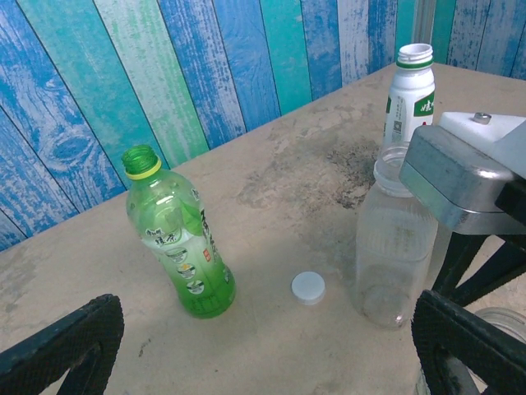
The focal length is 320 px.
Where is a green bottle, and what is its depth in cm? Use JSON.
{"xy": [177, 239], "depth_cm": 28.7}
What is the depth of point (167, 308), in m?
0.403
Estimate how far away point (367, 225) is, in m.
0.258
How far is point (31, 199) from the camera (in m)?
0.559
